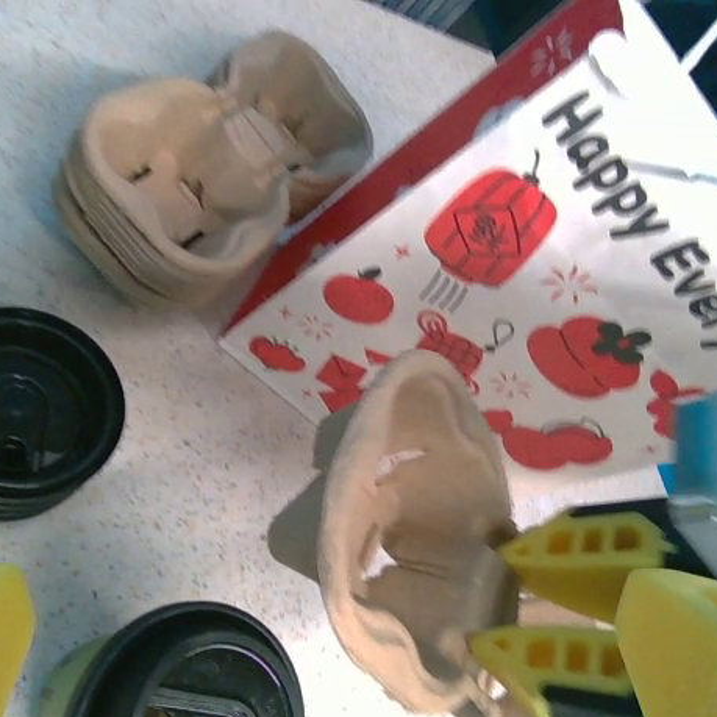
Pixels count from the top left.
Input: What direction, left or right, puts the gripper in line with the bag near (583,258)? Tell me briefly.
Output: Right, judging by the image.
